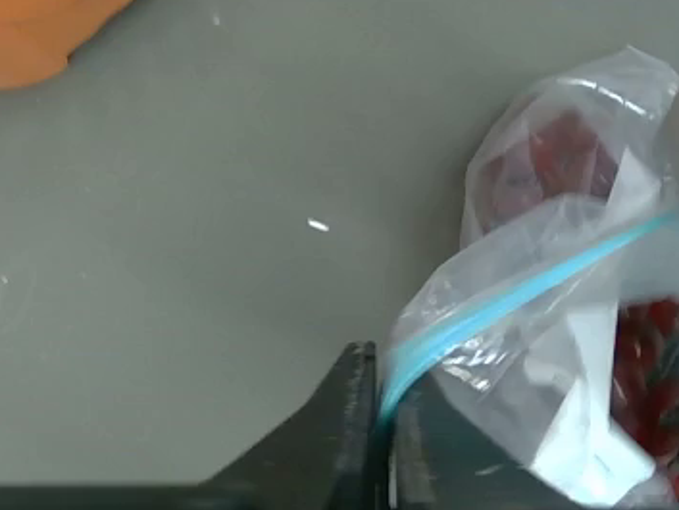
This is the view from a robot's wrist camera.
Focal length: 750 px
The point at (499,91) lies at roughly 296 millimetres from the camera.
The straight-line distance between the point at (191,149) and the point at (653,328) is 187 millimetres.
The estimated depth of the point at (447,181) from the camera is 295 millimetres.
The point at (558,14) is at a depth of 297 millimetres.
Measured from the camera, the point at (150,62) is 295 millimetres away.
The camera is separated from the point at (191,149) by 294 millimetres.
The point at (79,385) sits 291 millimetres from the camera.
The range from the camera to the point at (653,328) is 270 millimetres.
